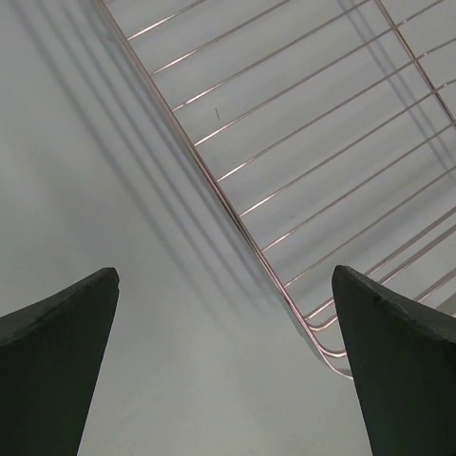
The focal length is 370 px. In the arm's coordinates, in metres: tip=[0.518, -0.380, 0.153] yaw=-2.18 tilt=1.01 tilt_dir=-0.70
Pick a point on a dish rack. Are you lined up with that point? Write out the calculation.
Dish rack: pixel (354, 132)
Where the gripper would land if lowered vertically: (200, 275)
Error right in the picture ~ 0.126 m
Error up in the picture ~ 0.116 m
Picture right, in the arm's axes = (cos(yaw), sin(yaw)) = (cos(-2.18), sin(-2.18)) = (-0.572, -0.820)
Picture up, in the arm's axes = (-sin(yaw), cos(yaw)) = (0.820, -0.572)
Move = error right * picture right + error up * picture up = 0.126 * (-0.572, -0.820) + 0.116 * (0.820, -0.572) = (0.023, -0.170) m
New position = tip + move = (0.518, -0.380) + (0.023, -0.170) = (0.541, -0.550) m
Distance to move = sqrt(0.023**2 + (-0.170)**2) = 0.172 m
Lined up (within 0.02 m)? 0.172 >= 0.02, so no
